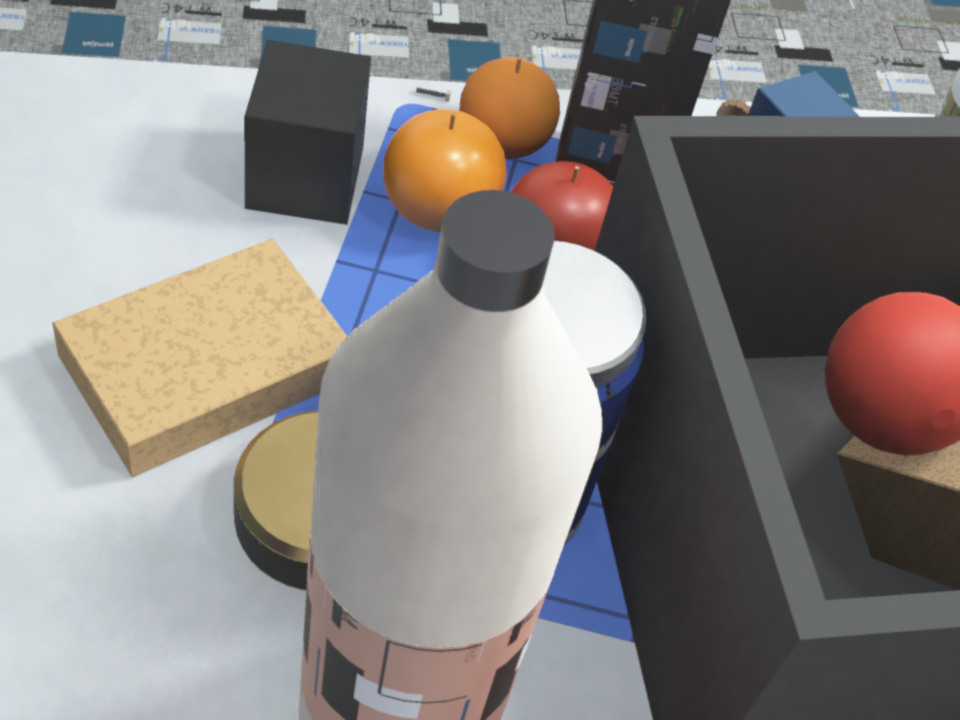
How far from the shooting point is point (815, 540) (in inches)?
26.58

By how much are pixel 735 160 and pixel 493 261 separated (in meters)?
0.30

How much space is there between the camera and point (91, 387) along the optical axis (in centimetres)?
64.5

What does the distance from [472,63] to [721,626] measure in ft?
4.90

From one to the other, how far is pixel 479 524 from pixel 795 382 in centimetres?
39.6

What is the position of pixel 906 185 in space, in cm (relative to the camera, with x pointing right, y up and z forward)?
(20.8, 8.5, 64.8)

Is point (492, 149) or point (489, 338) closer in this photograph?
point (489, 338)

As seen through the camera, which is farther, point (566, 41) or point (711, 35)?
point (566, 41)

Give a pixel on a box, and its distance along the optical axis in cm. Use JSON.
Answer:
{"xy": [305, 131], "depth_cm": 71.7}

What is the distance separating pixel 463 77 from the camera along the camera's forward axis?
1889mm

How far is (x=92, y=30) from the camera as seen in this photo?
1845 millimetres

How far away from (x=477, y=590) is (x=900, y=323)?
0.855 feet

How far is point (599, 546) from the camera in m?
0.66

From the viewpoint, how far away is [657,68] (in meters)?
0.71

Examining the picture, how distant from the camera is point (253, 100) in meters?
0.72

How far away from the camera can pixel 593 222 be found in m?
0.72

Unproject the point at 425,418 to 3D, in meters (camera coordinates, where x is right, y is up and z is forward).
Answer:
(-0.015, -0.016, 0.373)

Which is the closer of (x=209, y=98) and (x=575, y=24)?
(x=209, y=98)
